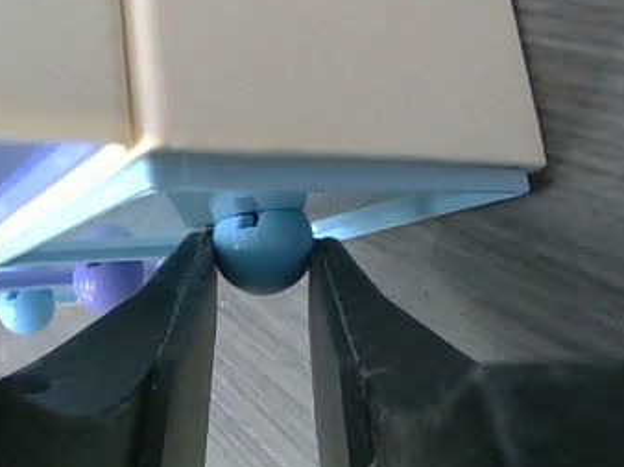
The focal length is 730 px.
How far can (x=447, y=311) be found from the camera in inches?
6.03

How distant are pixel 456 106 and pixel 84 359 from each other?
0.069 meters

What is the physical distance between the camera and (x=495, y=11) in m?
0.128

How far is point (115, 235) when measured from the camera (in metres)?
0.142

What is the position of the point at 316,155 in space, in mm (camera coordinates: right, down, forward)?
(1, -10, 95)

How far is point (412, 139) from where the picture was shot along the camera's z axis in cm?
10.7

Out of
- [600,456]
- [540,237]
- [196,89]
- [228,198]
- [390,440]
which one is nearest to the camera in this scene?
[600,456]

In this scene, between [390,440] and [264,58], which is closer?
[390,440]

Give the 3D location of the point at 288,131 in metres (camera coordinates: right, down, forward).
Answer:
(-0.003, -0.013, 0.092)

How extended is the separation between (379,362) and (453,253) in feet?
0.238

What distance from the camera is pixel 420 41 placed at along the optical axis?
0.371 ft

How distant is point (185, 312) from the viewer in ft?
0.338

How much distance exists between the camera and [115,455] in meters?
0.062

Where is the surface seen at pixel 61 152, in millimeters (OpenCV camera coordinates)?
(-32, -10, 90)

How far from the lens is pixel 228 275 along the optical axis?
5.26 inches

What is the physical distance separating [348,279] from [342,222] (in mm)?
54

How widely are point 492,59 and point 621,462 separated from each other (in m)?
0.101

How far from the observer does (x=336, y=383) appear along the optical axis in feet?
0.311

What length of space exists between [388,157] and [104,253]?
78mm

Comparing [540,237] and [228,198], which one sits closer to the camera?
[228,198]

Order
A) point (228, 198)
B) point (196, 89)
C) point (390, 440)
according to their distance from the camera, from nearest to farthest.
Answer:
point (390, 440), point (196, 89), point (228, 198)

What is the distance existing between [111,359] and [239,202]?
4.2 cm

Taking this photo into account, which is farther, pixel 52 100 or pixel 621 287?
pixel 621 287
